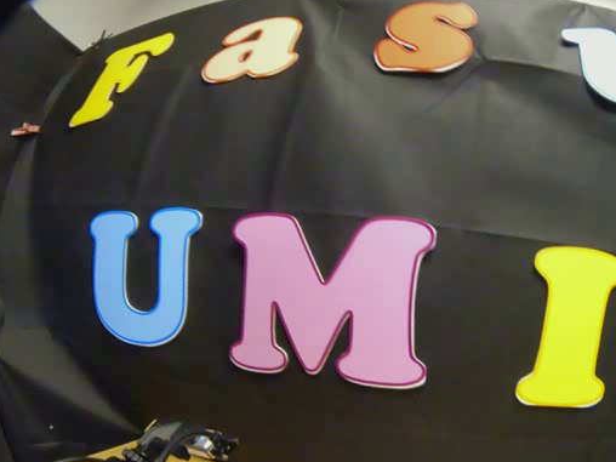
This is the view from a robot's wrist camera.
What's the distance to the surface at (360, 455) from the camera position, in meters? 0.589m
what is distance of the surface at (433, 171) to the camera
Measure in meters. 0.623m
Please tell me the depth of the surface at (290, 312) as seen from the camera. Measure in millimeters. 655mm
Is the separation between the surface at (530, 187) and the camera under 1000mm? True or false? true
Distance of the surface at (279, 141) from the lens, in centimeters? 72.7cm
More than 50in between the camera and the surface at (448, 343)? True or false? false
